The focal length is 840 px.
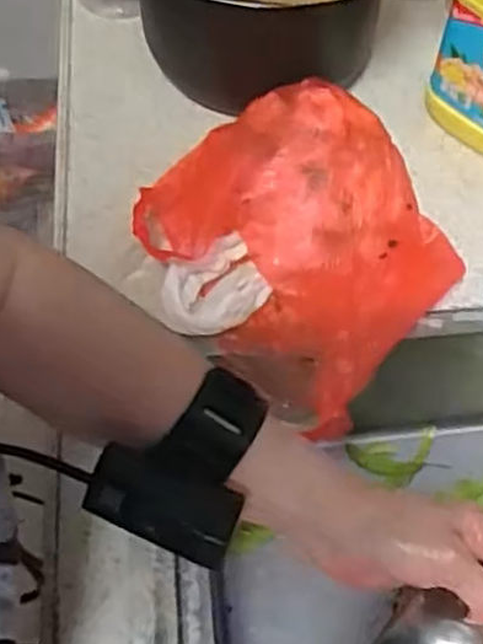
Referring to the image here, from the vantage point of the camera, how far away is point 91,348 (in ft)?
1.33

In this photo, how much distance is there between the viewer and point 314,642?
0.79 m

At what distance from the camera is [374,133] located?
66.7cm

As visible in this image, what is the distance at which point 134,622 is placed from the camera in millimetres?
569

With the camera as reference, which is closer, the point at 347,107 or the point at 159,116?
the point at 347,107

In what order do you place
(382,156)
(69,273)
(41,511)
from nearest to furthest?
(69,273) < (41,511) < (382,156)

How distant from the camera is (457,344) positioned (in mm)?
874

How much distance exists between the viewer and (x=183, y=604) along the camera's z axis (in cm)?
57.5

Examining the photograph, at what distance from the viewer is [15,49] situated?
1.45m

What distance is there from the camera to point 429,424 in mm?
817

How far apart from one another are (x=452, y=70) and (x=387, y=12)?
7.88 inches

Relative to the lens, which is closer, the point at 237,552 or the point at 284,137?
the point at 284,137

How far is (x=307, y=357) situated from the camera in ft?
2.13

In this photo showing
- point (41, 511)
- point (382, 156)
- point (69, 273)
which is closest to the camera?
point (69, 273)

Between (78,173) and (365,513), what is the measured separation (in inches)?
17.80

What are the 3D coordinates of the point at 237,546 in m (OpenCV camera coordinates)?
(-0.002, 0.199, 0.768)

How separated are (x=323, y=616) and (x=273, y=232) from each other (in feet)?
1.24

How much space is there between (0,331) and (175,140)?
1.339ft

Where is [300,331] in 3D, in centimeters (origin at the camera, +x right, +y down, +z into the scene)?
(4.7, 0.7, 65.8)

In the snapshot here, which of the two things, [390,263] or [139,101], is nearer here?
[390,263]

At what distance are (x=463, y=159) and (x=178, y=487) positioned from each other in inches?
19.23

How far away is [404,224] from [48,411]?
0.34 metres

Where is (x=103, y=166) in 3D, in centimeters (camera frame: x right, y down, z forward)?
(-12.3, -13.9, 75.0)
